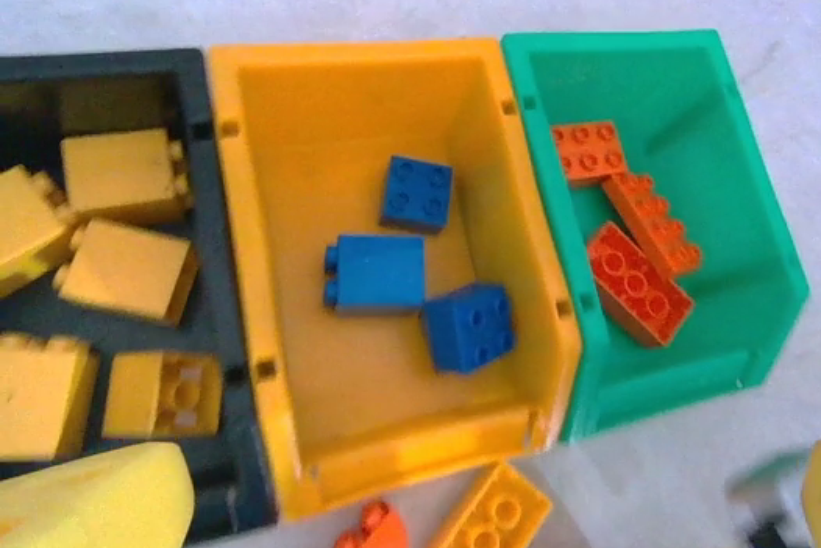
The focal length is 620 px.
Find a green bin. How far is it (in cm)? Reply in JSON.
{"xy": [749, 194], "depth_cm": 29.6}
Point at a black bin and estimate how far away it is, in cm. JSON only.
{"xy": [195, 77], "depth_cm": 22.5}
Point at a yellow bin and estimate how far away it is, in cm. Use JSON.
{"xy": [312, 61], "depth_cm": 24.0}
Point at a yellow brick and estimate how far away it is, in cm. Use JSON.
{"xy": [481, 534], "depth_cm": 26.9}
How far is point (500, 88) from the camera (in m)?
0.264
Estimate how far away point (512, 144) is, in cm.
25.8
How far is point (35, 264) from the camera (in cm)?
24.3
